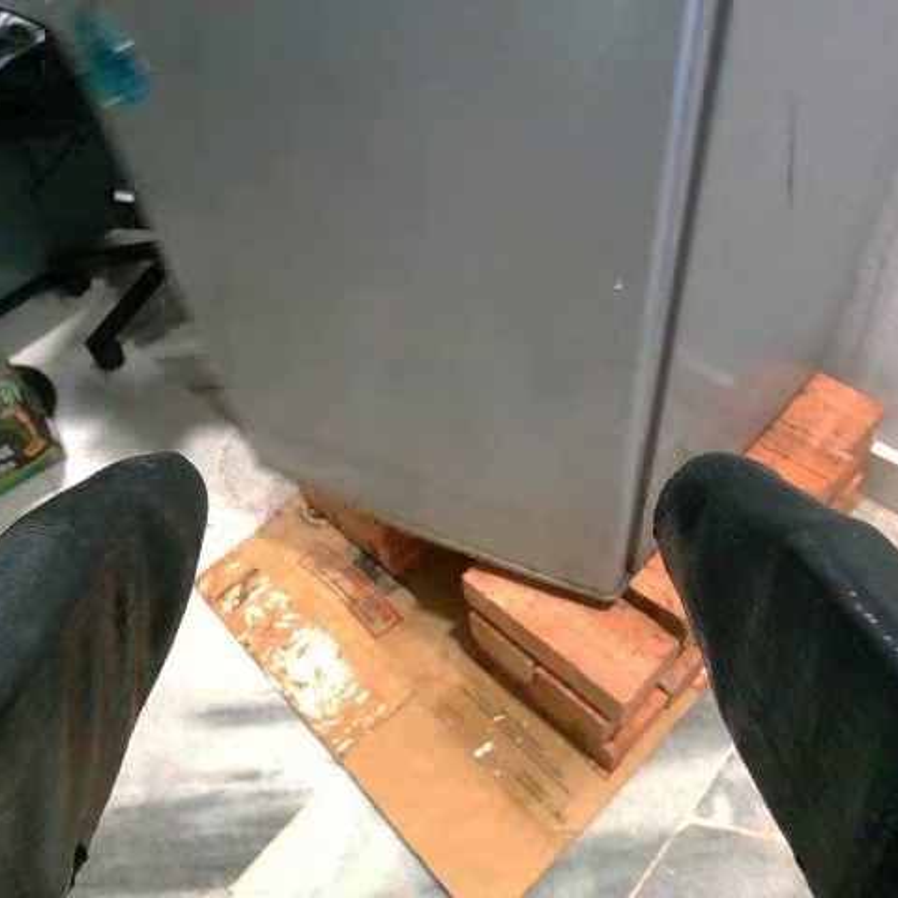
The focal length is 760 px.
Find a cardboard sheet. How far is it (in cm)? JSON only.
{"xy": [479, 784], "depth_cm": 84.7}
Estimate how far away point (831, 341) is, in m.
0.880
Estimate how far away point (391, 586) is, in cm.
102.4
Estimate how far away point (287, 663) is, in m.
0.982
